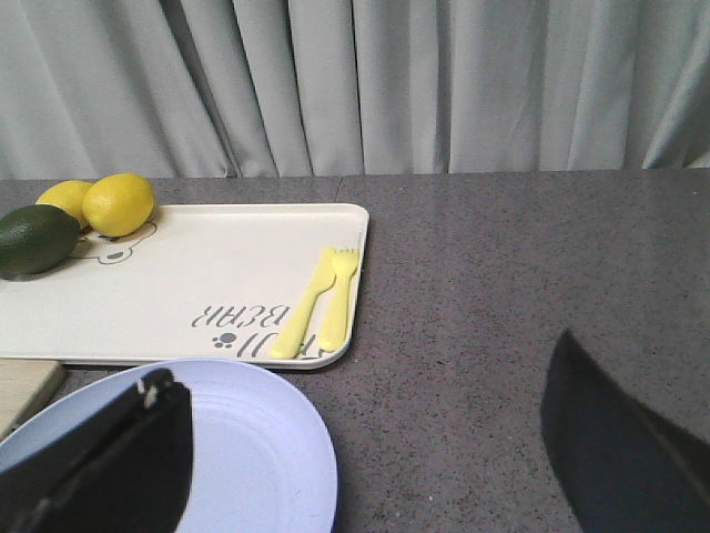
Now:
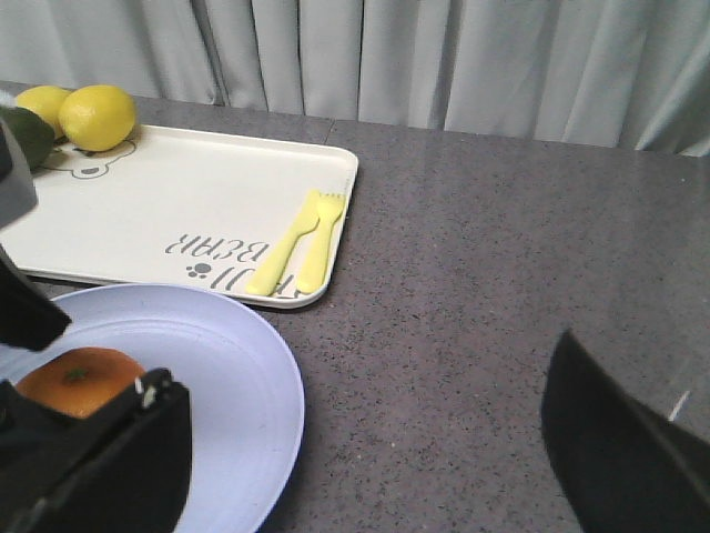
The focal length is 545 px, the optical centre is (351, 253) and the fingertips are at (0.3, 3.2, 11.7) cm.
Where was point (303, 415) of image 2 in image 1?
[336, 476]
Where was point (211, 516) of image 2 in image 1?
out of view
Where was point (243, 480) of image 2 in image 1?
out of view
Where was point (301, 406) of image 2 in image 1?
[333, 467]
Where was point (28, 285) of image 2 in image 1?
[64, 374]
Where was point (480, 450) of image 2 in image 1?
[520, 494]
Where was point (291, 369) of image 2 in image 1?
[319, 429]
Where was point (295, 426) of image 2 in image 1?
[329, 488]
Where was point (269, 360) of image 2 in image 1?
[297, 422]
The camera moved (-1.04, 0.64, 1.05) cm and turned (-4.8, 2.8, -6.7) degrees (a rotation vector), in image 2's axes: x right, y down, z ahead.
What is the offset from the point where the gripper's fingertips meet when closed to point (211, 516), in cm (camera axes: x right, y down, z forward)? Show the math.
In image 1: out of view, so can't triangulate
Depth by eye ≈ 28.7 cm
Right of the camera ≈ -7.3 cm
Down from the camera ≈ 13.7 cm
From the fingertips = (right, down, depth) - fingertips = (-7.3, 13.7, 28.7) - (0.3, 3.2, 11.7) = (-7.6, 10.5, 17.0) cm
Would the fingertips close on that exact spot? no
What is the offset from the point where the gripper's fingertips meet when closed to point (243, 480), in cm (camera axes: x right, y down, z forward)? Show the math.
In image 1: out of view, so can't triangulate
Depth by eye ≈ 30.1 cm
Right of the camera ≈ -5.9 cm
Down from the camera ≈ 12.4 cm
From the fingertips = (right, down, depth) - fingertips = (-5.9, 12.4, 30.1) - (0.3, 3.2, 11.7) = (-6.2, 9.2, 18.4) cm
Would the fingertips close on that exact spot? no
